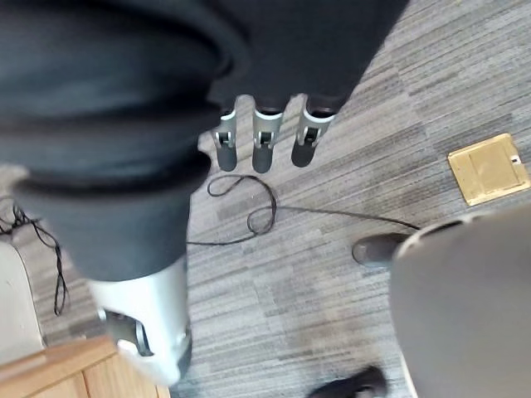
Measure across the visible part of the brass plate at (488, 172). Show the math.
Actual size ≈ 12.2 cm
Edges: (478, 142), (498, 197)
Apparent size = √((498 - 478)² + (197 - 142)²) = 59 px
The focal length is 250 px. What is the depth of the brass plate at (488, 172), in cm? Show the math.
Distance from the camera = focal length × actual size / apparent size = 250 × 12.2 / 59 = 51.7 cm
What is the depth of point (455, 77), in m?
0.56
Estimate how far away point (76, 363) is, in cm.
42.0
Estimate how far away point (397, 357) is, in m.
0.55
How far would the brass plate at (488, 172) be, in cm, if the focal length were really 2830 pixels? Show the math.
Distance from the camera = focal length × actual size / apparent size = 2830 × 12.2 / 59 = 585.2 cm
